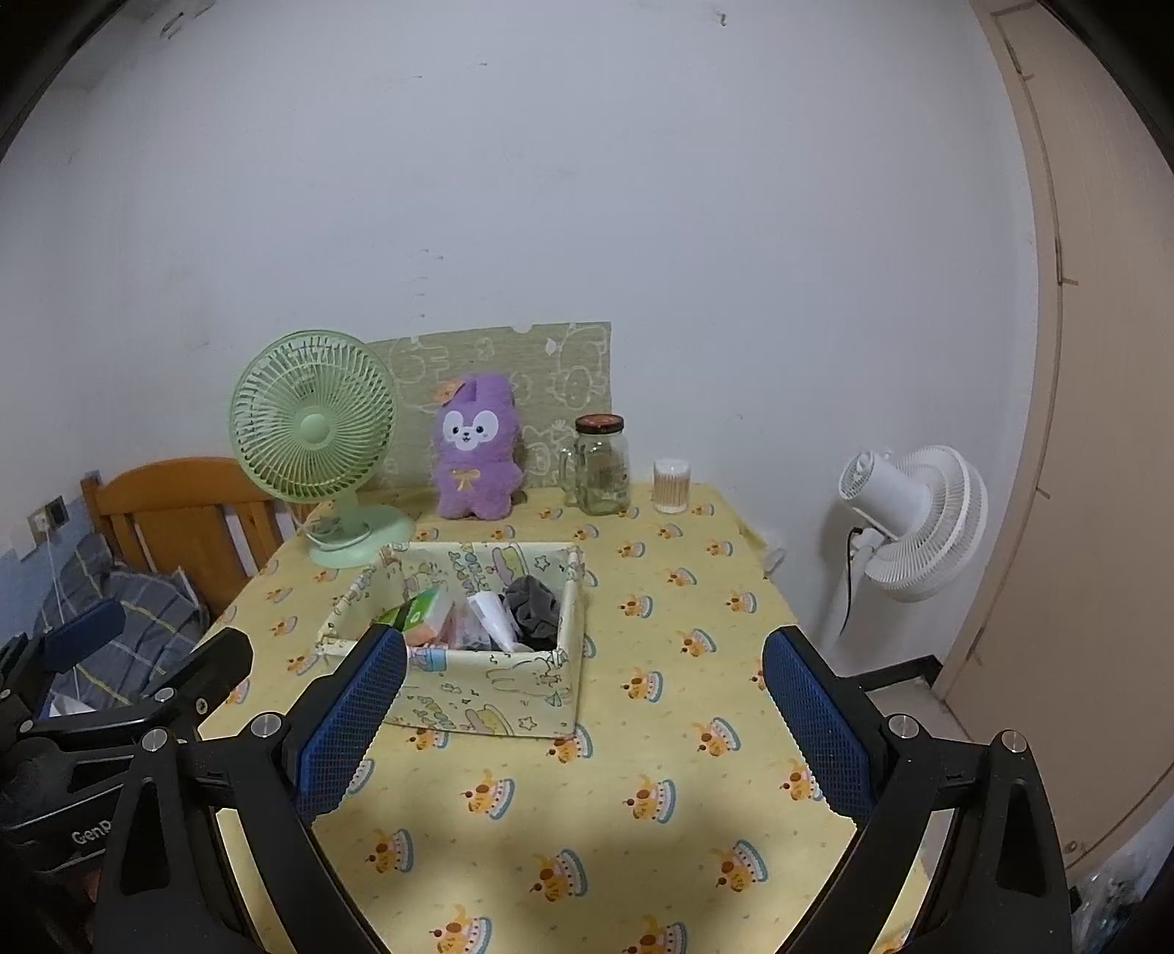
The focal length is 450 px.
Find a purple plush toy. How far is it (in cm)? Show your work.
Position in the image: (475, 432)
Opposite edges: (478, 375), (478, 517)
Span in pixels = 517 - 375 = 142 px
True span ~ 22.5 cm
Depth = focal length * true span / span in pixels = 450 * 22.5 / 142 = 71.3 cm
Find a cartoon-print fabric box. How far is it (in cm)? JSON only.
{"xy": [454, 690], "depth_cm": 30.0}
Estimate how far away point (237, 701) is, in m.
0.327
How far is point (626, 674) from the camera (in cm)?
38.7
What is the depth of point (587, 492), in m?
0.676
